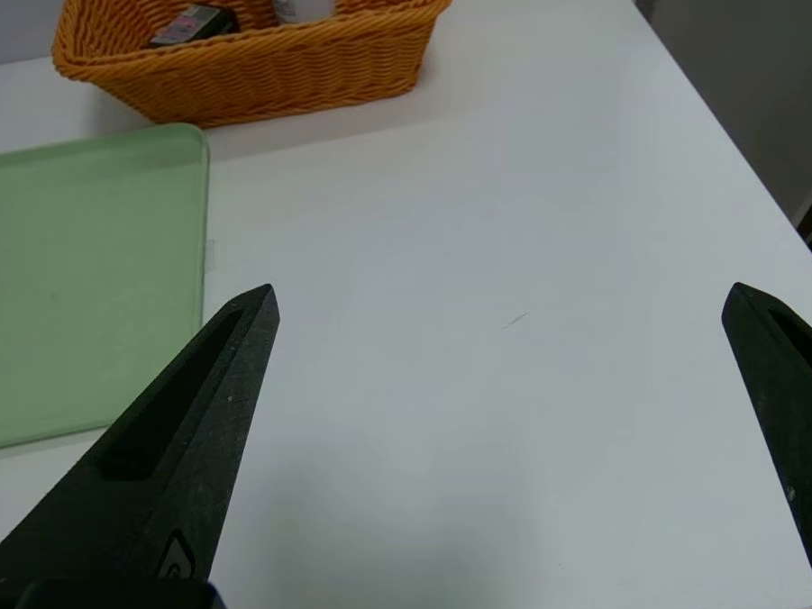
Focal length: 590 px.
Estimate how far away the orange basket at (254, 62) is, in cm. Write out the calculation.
Real size ≈ 26.2 cm
Opposite edges: (54, 64), (422, 64)
Apparent size = 422 - 54 = 368 px
Distance = focal length · real size / apparent size = 590 · 26.2 / 368 = 42.0 cm
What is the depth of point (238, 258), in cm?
40.7
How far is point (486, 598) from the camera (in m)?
0.278
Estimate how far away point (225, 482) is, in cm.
9.3
